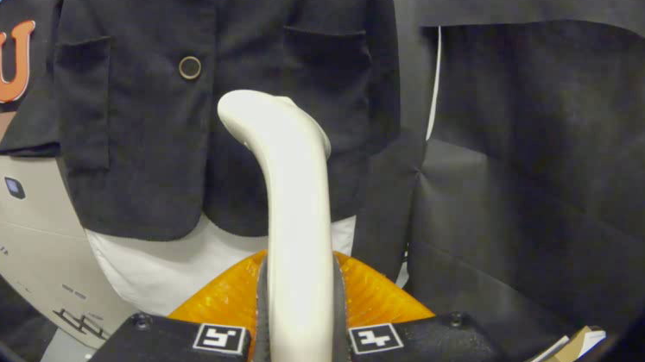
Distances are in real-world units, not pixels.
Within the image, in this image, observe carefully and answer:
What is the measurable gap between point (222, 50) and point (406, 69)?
0.723m

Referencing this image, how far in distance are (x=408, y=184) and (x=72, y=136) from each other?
958mm

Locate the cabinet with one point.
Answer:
[29,234]

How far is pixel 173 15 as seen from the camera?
0.613 ft

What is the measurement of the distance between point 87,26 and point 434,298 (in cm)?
130.3

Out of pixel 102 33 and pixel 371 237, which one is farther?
pixel 371 237

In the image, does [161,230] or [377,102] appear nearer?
[161,230]

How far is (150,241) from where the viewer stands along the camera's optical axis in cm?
25.3

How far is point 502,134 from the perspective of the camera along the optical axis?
620 millimetres

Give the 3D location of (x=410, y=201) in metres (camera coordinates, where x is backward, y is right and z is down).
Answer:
(-0.999, 0.326, 0.093)

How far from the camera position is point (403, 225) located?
40.91 inches

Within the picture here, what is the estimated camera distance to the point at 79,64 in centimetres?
17.0

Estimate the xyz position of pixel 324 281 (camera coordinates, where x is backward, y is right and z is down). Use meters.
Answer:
(-0.105, 0.001, 0.046)

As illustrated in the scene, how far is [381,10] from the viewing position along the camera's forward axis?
28.4cm

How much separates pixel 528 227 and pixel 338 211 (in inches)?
24.96

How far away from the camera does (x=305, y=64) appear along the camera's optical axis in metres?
0.242

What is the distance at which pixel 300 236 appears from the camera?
0.113m

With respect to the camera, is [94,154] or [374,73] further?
[374,73]
